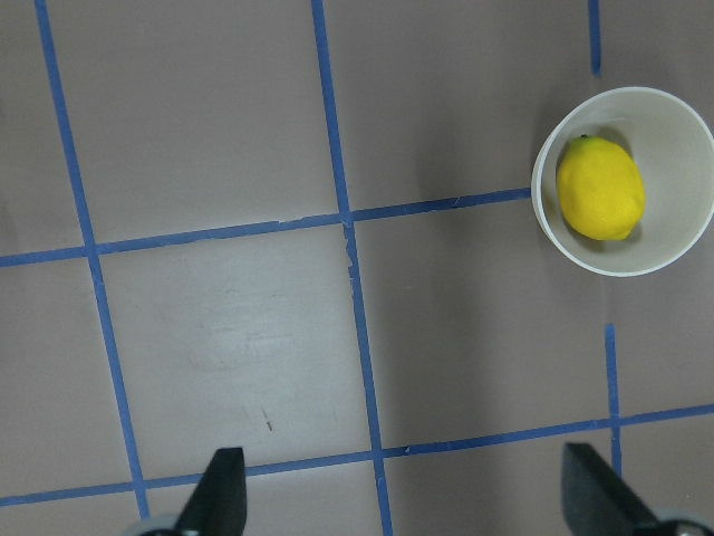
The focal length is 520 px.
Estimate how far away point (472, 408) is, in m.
0.515
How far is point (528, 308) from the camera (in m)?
0.501
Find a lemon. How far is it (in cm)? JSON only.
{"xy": [600, 190], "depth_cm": 42.6}
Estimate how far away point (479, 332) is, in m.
0.503
